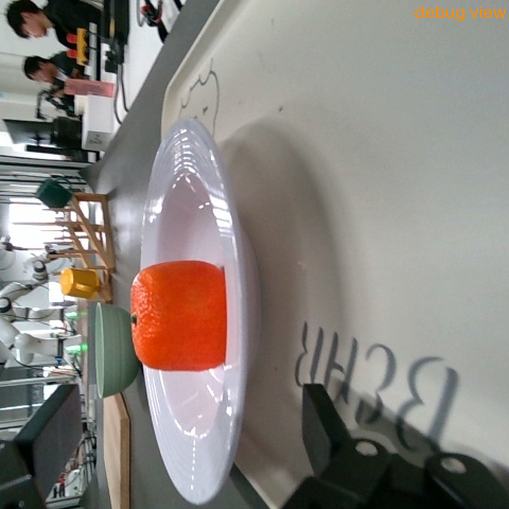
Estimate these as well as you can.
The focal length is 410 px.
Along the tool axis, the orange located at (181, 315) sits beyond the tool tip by 6.0 centimetres.
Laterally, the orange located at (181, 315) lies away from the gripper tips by 0.4 centimetres left.
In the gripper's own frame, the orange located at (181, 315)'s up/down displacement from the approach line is 2.1 centimetres up.
